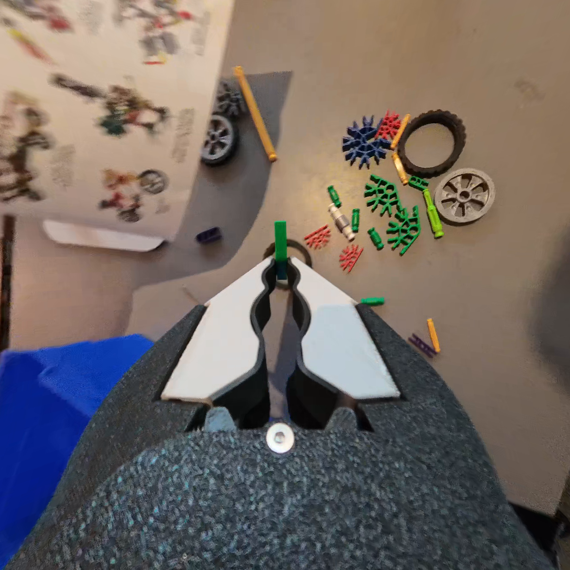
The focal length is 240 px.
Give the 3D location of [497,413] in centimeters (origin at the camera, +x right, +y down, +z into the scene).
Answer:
(16.3, 9.9, 18.3)

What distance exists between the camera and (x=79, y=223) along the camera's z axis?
0.438ft

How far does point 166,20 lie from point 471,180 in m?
0.208

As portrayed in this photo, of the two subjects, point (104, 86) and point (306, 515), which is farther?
point (104, 86)

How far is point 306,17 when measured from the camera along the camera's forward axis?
19.7 centimetres

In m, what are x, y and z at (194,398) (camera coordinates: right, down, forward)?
(-0.024, 0.030, 0.063)

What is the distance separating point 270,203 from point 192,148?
0.090 metres

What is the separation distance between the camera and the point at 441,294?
188mm

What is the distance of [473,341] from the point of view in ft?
0.604

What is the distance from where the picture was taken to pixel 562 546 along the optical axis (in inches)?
6.91

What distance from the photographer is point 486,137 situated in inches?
6.85

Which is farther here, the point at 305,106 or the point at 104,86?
the point at 305,106

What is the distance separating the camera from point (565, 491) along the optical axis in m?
0.179

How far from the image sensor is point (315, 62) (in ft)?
0.651

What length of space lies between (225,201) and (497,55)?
0.229 metres

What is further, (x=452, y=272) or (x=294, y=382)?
(x=294, y=382)

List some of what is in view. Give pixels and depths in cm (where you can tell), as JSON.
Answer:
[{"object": "long yellow rod", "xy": [254, 112], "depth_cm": 20.7}, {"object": "black tyre", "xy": [430, 143], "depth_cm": 18.3}, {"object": "small black ring", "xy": [303, 250]}, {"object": "propped instruction sheet", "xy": [92, 108], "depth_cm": 11.1}, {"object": "blue bin", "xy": [61, 385], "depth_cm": 15.2}, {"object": "spoked wheel", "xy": [219, 139], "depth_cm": 21.8}]

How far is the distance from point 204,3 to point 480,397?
30.6 cm
